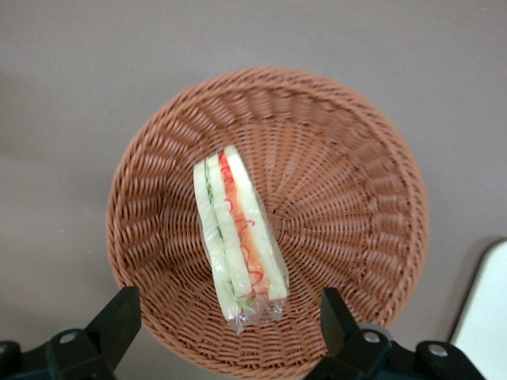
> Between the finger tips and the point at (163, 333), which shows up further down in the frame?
The point at (163, 333).
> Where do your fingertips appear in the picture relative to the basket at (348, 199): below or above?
Below.
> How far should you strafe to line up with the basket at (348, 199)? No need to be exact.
Right 11 centimetres.
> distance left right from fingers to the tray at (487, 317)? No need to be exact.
Right 28 centimetres.
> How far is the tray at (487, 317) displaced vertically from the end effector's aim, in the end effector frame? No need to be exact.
Down 12 centimetres.
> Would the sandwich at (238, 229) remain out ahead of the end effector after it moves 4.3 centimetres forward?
Yes.
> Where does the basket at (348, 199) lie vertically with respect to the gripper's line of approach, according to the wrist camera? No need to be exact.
Up 2 centimetres.
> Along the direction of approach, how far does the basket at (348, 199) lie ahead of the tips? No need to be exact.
16 centimetres.
